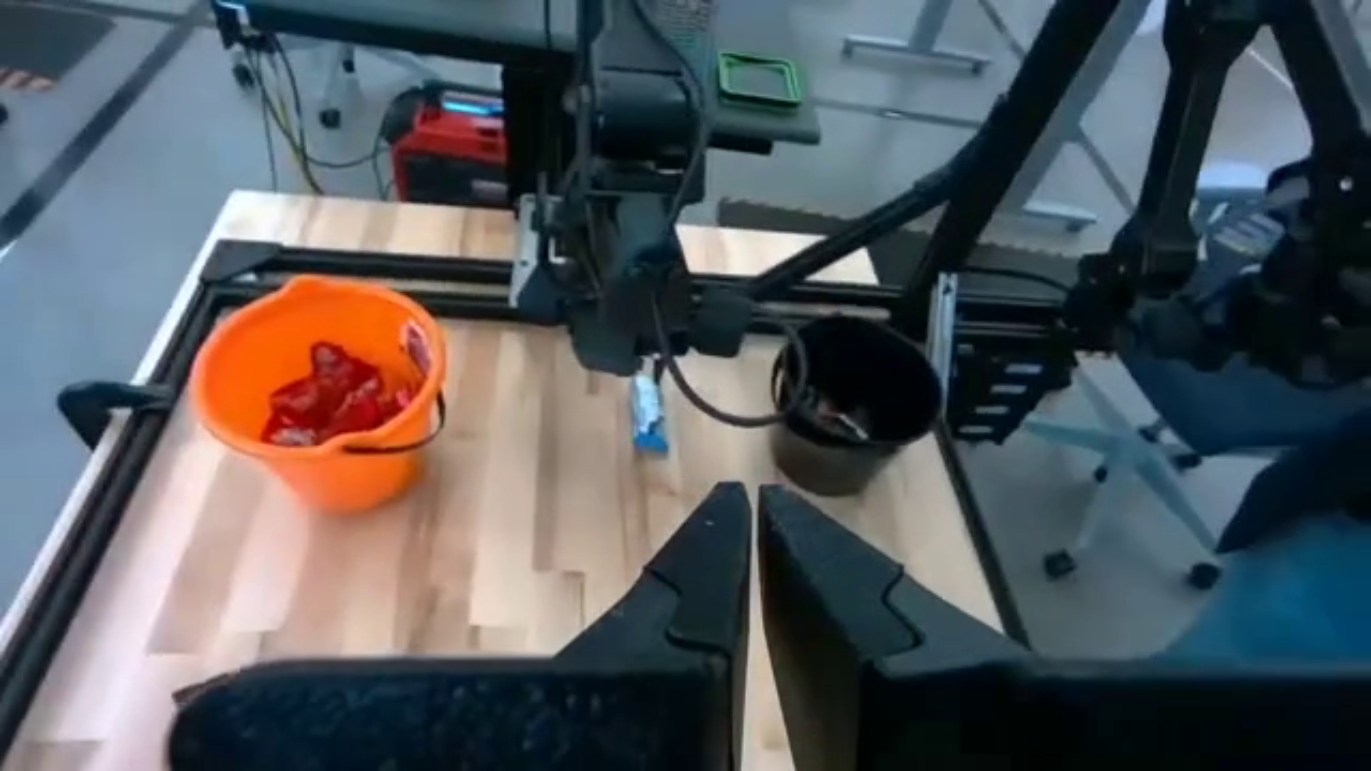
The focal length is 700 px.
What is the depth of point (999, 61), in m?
3.443
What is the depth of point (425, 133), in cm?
166.8
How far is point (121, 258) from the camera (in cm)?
177.7
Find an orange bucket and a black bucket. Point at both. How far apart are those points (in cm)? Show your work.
Orange bucket: pixel (345, 474), depth ≈ 50.0 cm
Black bucket: pixel (872, 378), depth ≈ 67.7 cm
Difference in the image plane ≈ 43.4 cm
Depth difference = 67.7 - 50.0 = 17.7 cm
Total distance = √(difference in the image plane² + depth difference²) = √(43.4² + 17.7²) = 46.9 cm
